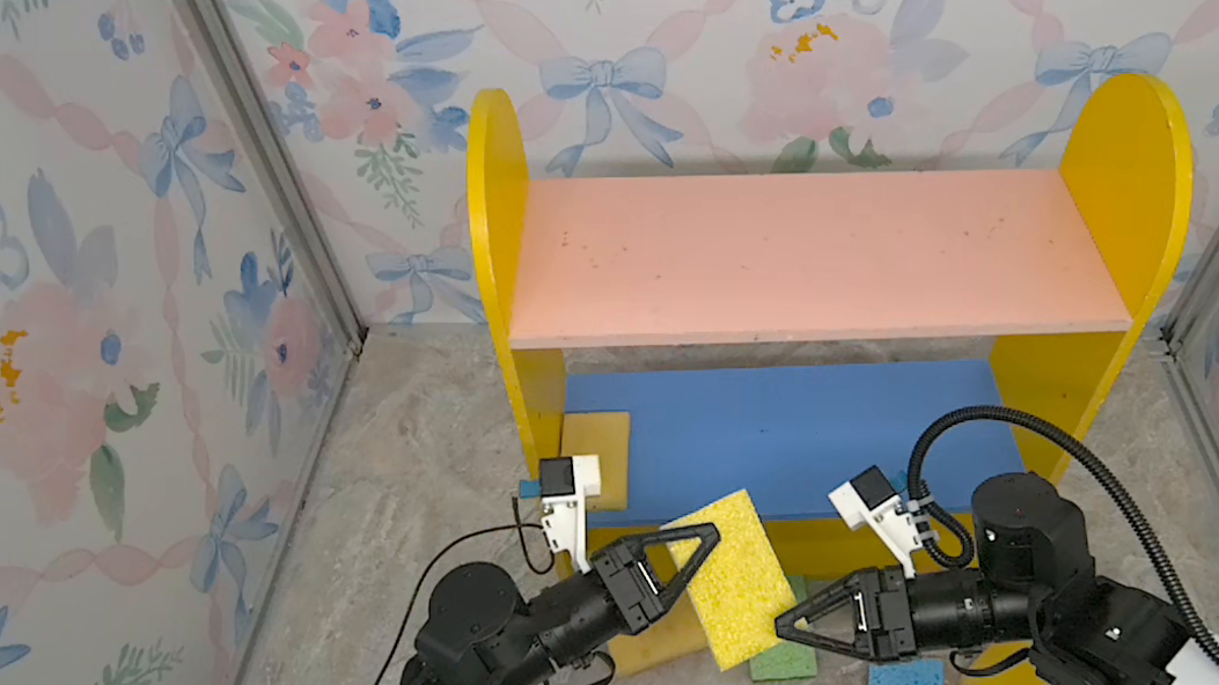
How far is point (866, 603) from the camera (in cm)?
61.8
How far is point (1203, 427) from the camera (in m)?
1.174
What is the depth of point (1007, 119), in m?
1.022
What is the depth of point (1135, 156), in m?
0.616
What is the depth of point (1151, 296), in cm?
65.8
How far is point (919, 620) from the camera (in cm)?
62.2
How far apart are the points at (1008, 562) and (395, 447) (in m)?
0.805
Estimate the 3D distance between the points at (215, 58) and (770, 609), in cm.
81.4
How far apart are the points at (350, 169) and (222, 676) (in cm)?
60.9
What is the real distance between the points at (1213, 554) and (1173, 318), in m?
0.386
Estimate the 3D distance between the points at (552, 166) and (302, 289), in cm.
38.2
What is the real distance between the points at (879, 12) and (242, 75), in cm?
69.4
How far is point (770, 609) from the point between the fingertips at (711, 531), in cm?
7.6
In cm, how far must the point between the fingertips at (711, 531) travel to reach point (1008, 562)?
22.7
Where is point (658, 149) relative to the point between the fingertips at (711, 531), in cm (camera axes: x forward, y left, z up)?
36.7, 6.7, 41.8
